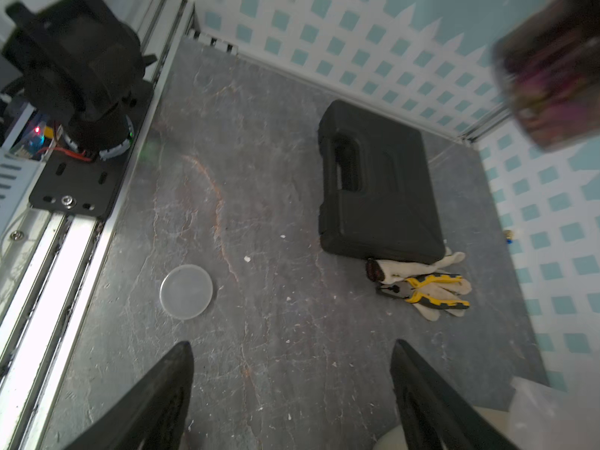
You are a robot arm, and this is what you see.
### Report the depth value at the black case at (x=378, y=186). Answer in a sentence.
The estimated depth of the black case at (x=378, y=186) from the camera is 373 millimetres.

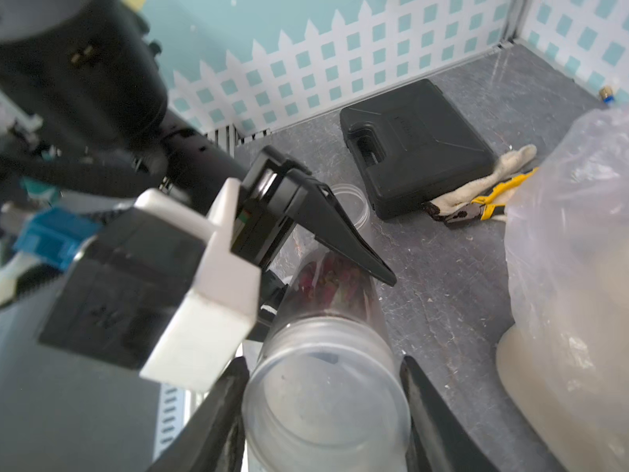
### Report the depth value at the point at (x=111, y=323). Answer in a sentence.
The estimated depth of the point at (x=111, y=323) from the camera is 67 millimetres.

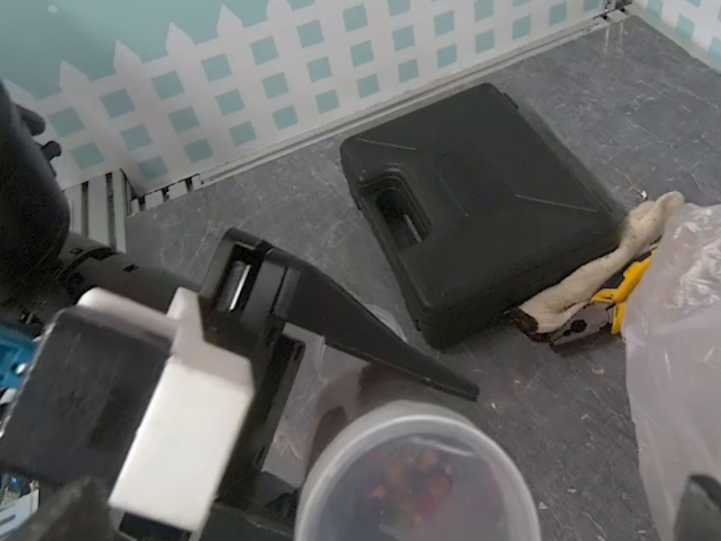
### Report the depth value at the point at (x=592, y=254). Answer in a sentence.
The estimated depth of the point at (x=592, y=254) from the camera is 512 millimetres.

